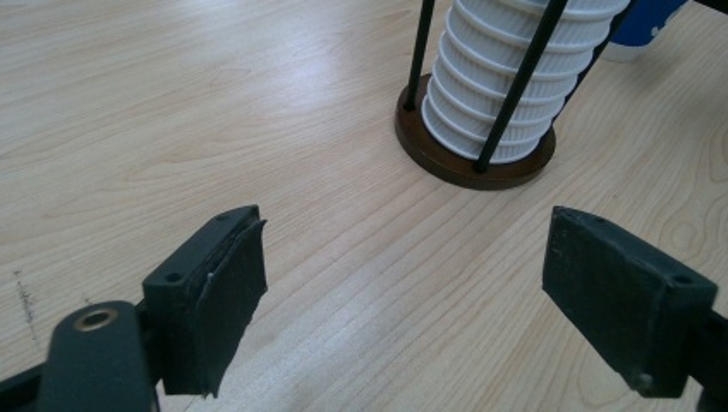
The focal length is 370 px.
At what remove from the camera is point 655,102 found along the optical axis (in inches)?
11.80

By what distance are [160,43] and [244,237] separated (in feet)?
0.875

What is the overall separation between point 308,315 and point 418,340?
0.051 meters

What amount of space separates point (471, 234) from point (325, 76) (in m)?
0.158

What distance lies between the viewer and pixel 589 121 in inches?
10.84

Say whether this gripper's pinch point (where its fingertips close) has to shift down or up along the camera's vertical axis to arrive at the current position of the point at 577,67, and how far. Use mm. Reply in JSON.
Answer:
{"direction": "up", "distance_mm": 73}

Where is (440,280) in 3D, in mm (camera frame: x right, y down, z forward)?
(39, 38, 186)

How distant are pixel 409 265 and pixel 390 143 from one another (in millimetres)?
87

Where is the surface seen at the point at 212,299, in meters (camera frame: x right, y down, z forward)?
(-0.028, 0.018, 0.070)

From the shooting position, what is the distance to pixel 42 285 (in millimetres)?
164

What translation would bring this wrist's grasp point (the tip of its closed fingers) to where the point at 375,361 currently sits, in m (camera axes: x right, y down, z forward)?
(-0.005, 0.061, 0.048)

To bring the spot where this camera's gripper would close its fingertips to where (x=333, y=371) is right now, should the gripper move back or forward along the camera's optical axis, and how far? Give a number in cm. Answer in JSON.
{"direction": "forward", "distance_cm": 4.4}

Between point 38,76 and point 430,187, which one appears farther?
point 38,76

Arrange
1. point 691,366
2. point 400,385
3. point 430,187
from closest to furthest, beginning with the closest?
point 691,366
point 400,385
point 430,187

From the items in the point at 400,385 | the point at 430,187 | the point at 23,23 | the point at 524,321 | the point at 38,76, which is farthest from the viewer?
the point at 23,23

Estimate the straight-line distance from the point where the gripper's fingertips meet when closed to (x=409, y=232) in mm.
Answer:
91

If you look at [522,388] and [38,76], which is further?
[38,76]

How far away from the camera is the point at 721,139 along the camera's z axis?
0.915 feet

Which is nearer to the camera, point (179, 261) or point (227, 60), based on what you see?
point (179, 261)

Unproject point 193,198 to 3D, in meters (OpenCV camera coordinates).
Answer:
(-0.092, -0.004, 0.200)

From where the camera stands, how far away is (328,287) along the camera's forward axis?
178 mm

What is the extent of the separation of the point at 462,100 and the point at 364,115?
0.248ft

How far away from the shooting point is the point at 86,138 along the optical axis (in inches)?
8.54

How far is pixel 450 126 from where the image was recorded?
214 millimetres

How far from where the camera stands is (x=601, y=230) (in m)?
0.079

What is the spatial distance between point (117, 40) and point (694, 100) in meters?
0.463

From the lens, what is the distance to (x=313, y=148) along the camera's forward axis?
0.231 metres
